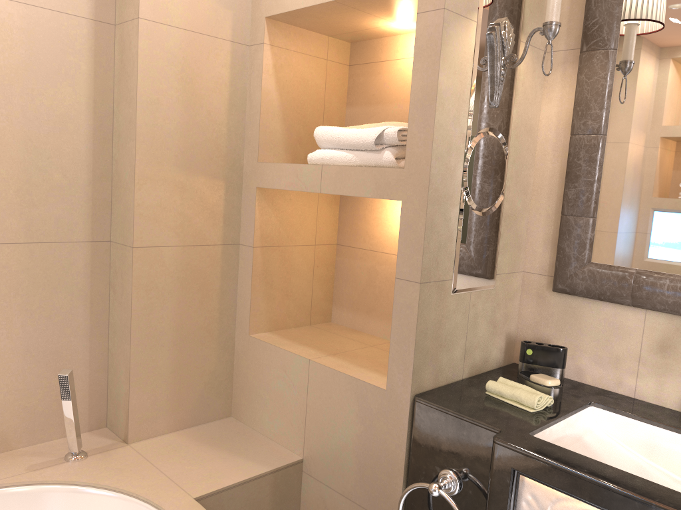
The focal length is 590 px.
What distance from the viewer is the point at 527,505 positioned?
122cm

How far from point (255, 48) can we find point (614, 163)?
1115 mm

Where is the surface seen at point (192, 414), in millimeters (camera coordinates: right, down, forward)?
(-483, 522, 1926)

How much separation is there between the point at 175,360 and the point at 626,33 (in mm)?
1583

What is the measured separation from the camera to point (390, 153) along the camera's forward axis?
5.06 feet

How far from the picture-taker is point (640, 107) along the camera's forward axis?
4.93ft

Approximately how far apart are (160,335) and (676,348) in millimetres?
1431

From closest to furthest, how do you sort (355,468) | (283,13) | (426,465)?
(426,465), (355,468), (283,13)

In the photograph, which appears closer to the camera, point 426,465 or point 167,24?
point 426,465

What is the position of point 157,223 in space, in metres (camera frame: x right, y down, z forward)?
(-0.54, -0.09, 1.75)

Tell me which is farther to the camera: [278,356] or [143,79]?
[278,356]

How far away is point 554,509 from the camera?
1181 mm

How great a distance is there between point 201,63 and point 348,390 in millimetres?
1058

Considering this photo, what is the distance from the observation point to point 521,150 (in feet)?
5.47

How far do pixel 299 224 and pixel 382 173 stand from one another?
23.4 inches

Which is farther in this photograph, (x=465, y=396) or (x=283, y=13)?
(x=283, y=13)

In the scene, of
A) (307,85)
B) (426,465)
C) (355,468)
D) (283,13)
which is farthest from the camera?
(307,85)

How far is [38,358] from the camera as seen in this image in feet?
5.60

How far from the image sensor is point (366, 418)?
1.57 m

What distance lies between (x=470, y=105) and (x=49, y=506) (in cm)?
149

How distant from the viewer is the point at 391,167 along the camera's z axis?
1.55m

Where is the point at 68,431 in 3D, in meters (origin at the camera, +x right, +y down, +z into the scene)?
(-0.75, 0.49, 1.63)

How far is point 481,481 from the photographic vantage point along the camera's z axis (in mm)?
1326
